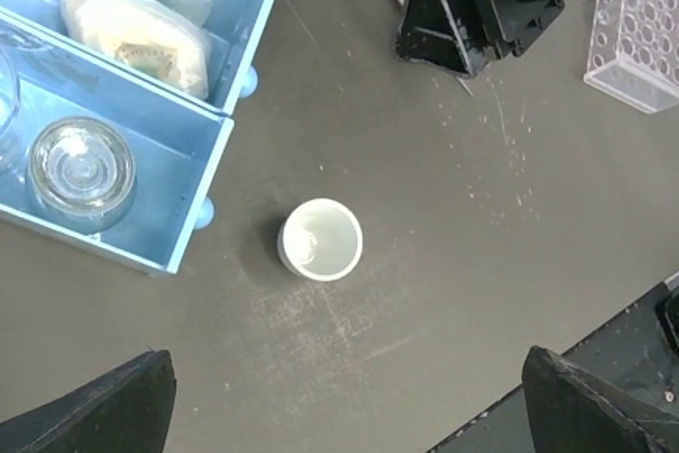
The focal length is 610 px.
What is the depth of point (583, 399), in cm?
11.0
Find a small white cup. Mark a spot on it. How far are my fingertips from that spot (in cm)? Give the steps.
Where the fingertips would meet: at (345, 365), depth ≈ 14.9 cm
Small white cup: at (322, 231), depth ≈ 35.6 cm
Forward = object depth − fingertip depth = 35.6 − 14.9 = 20.7 cm
Right of the fingertips ≈ -1.2 cm
Down from the fingertips ≈ -5.1 cm
Straight-line distance = √(forward² + right² + down²) = √(20.7² + (-1.2)² + (-5.1)²) = 21.4 cm
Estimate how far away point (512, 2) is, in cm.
30.8
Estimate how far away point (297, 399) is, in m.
0.36
